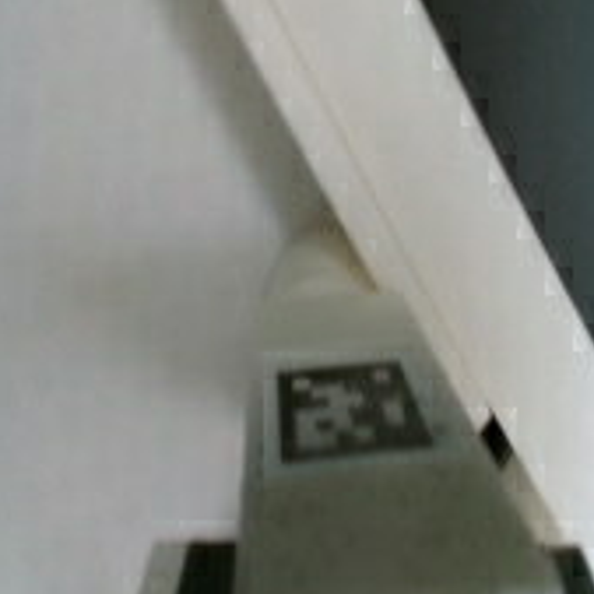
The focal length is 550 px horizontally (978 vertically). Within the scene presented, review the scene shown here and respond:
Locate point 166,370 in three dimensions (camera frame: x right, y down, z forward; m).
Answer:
(-0.034, 0.011, 0.148)

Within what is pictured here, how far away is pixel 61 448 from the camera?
155mm

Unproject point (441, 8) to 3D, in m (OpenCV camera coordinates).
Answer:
(0.035, -0.039, 0.133)

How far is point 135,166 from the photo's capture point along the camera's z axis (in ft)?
0.465

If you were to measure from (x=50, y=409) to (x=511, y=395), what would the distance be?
11.8 cm

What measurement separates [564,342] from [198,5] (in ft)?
0.308

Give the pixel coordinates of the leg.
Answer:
[353, 430]

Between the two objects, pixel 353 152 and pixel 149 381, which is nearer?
pixel 353 152

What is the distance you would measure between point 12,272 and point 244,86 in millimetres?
67

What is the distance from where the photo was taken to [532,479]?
0.396 feet

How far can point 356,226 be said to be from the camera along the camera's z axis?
0.113 meters

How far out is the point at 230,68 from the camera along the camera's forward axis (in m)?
0.135

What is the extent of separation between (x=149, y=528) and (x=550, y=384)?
0.104m

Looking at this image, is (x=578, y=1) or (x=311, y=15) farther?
(x=578, y=1)

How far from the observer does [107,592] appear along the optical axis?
0.514 feet

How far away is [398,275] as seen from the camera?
114 mm

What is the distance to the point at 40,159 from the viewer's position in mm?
144
